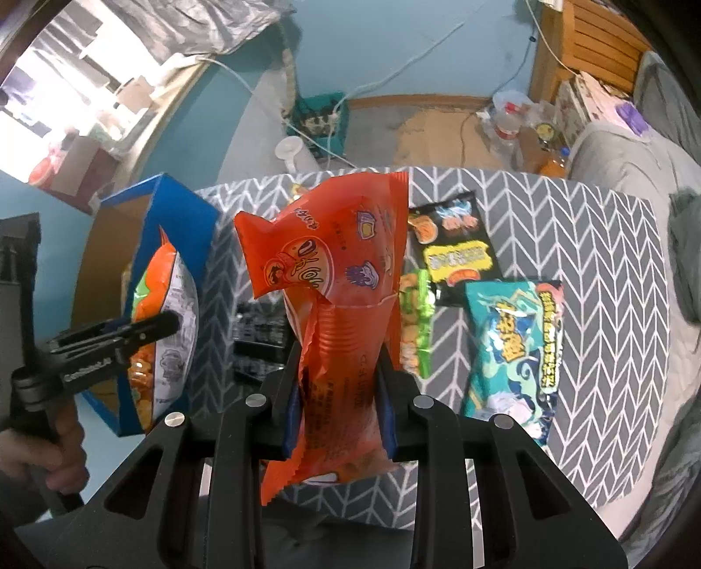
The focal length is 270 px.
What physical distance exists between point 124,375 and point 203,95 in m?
0.83

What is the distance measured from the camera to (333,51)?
0.86 metres

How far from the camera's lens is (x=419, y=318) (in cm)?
18.8

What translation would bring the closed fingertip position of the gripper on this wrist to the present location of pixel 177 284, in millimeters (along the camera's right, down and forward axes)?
(-125, -35, 52)

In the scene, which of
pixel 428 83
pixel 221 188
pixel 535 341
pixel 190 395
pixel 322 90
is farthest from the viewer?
pixel 322 90

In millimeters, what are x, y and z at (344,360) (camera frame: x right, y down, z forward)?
(2, 28, 92)

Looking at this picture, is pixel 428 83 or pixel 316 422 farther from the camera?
pixel 428 83

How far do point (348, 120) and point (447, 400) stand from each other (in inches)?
53.90

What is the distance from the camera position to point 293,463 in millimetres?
99

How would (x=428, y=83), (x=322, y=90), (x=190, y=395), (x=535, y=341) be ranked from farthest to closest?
1. (x=322, y=90)
2. (x=428, y=83)
3. (x=190, y=395)
4. (x=535, y=341)

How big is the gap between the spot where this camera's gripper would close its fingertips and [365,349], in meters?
0.04

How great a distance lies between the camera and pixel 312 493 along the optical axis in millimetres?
217

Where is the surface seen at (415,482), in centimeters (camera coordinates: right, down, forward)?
(7.2, 18.7, 19.4)

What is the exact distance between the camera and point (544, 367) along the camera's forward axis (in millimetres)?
172

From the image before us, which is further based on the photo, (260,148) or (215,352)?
(260,148)

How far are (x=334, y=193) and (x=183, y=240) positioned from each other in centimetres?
26.9

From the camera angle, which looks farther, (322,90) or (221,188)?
(322,90)

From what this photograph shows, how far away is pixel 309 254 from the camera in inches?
3.37

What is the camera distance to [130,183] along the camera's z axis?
0.44 m

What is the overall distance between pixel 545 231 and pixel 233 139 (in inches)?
37.26

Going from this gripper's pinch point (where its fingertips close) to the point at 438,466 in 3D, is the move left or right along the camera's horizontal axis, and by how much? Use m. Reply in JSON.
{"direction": "right", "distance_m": 0.022}

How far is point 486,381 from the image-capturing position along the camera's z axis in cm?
18.1

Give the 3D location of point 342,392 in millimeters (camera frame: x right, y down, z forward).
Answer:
(1, 41, 96)

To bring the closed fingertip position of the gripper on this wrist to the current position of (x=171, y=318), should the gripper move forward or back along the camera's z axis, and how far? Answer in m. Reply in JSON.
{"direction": "forward", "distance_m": 0.047}

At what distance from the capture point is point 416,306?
0.616ft

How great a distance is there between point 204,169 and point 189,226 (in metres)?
0.55

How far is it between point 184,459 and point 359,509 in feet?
0.79
